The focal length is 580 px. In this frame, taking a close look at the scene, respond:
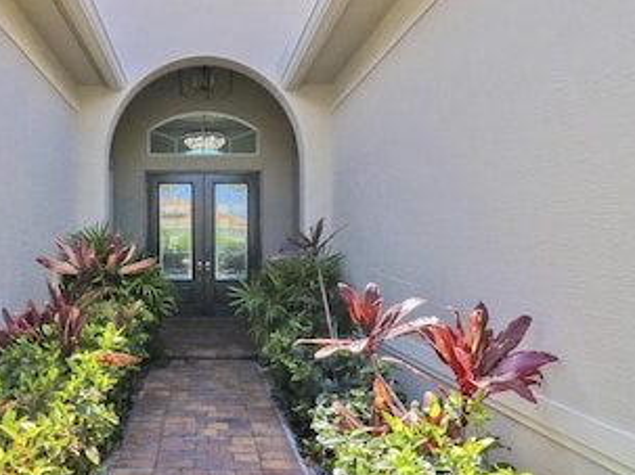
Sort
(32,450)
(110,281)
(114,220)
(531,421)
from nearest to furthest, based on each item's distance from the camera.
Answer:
(32,450)
(531,421)
(110,281)
(114,220)

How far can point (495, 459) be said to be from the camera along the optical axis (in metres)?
3.36

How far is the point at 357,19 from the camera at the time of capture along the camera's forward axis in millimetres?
5506

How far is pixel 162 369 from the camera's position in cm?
658

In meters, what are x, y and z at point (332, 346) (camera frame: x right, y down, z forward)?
(0.06, 0.61, 3.30)

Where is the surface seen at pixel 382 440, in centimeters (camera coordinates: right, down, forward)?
(27, 91, 270)

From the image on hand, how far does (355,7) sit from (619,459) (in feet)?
13.3

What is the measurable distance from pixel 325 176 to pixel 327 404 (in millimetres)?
3814

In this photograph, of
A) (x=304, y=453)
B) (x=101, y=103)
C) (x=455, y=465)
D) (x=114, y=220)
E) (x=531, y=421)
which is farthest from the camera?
(x=114, y=220)

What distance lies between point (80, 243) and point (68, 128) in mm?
1515

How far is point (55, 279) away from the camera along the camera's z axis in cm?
586

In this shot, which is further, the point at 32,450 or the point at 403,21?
the point at 403,21

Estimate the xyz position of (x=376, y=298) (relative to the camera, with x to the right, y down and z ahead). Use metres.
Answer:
(0.32, 0.37, 3.63)

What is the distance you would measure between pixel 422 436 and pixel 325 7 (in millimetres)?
3895

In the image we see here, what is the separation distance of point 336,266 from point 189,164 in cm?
389

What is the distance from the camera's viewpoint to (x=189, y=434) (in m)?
4.52

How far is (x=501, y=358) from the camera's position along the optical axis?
2874 millimetres

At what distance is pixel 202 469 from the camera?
12.6ft

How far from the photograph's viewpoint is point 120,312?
4.63m

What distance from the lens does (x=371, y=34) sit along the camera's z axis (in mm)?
5784

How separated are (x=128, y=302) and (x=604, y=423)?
4.13 metres

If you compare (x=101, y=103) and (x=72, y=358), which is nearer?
(x=72, y=358)

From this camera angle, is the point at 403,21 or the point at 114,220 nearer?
the point at 403,21
